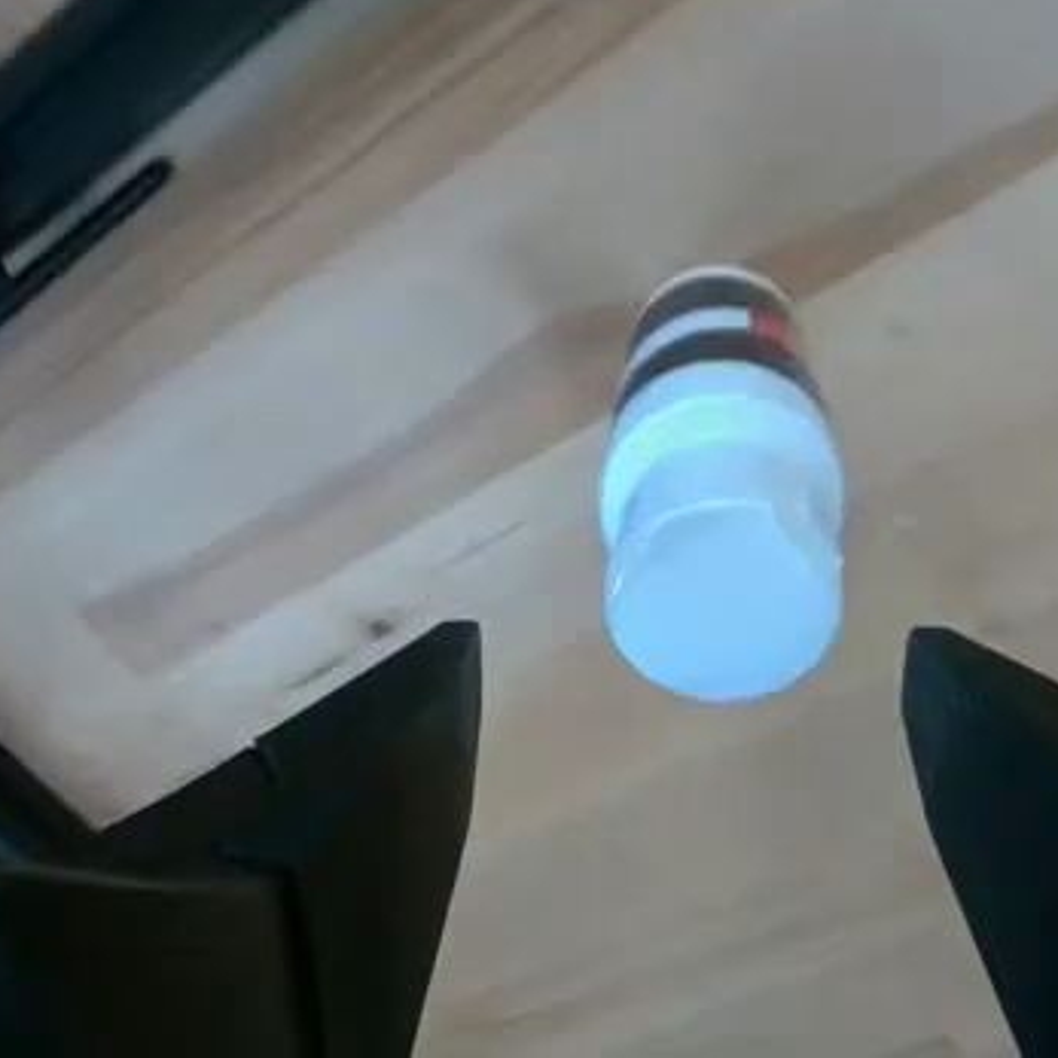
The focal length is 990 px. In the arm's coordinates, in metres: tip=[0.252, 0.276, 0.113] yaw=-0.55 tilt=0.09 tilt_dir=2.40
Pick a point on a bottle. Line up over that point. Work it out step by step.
Bottle: at (724, 525)
Spot straight below the gripper: (699, 669)
Offset right in the image ≈ 0.002 m
Offset up in the image ≈ 0.018 m
Image right, in the arm's axes = (cos(yaw), sin(yaw)) = (cos(-0.55), sin(-0.55)) = (0.853, -0.523)
Image up, in the arm's axes = (-sin(yaw), cos(yaw)) = (0.523, 0.853)
Move = offset right * image right + offset up * image up = 0.002 * (0.853, -0.523) + 0.018 * (0.523, 0.853) = (0.011, 0.014) m
Target = tip + move = (0.252, 0.276) + (0.011, 0.014) = (0.263, 0.290) m
Distance to move = sqrt(0.011^2 + 0.014^2) = 0.018 m
Lined up before moving (within 0.02 m)? 0.018 < 0.02, so yes
